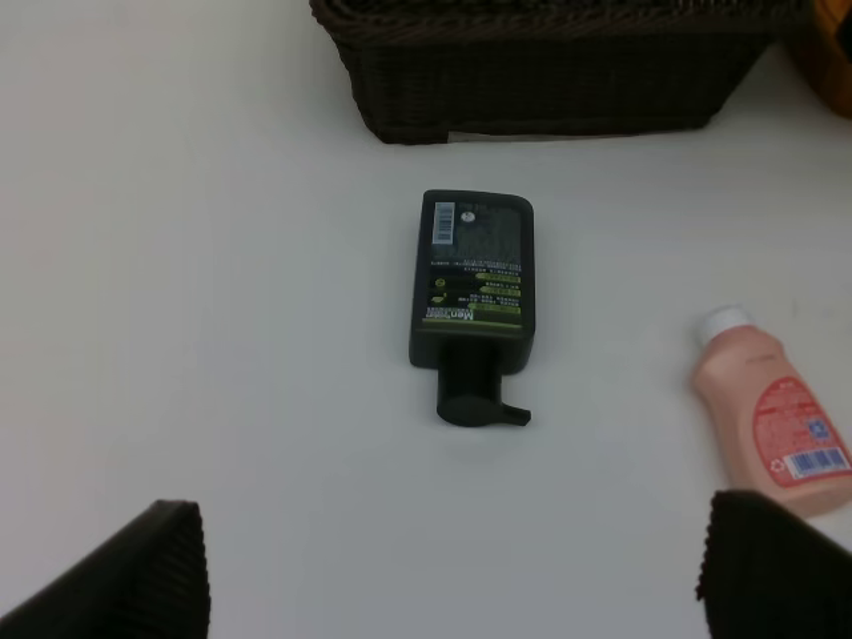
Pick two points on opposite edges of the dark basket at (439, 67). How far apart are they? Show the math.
Actual size ≈ 24.3 cm
Edge pixels: (349, 71), (746, 71)
Apparent size = 746 − 349 = 397 px
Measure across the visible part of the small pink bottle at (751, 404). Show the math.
Actual size ≈ 11.5 cm
Edge pixels: (701, 323), (819, 513)
Apparent size = √((819 − 701)² + (513 − 323)²) = 224 px
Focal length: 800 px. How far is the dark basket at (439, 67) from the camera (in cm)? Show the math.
Distance from the camera = focal length × actual size / apparent size = 800 × 24.3 / 397 = 49.0 cm
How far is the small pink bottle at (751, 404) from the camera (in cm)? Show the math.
Distance from the camera = focal length × actual size / apparent size = 800 × 11.5 / 224 = 41.1 cm
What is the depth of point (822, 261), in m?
0.492
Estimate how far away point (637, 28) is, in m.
0.452
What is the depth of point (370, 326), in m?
0.443
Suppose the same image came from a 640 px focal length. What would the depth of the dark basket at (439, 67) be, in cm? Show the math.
Distance from the camera = focal length × actual size / apparent size = 640 × 24.3 / 397 = 39.2 cm
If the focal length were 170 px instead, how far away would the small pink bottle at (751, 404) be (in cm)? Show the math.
Distance from the camera = focal length × actual size / apparent size = 170 × 11.5 / 224 = 8.7 cm
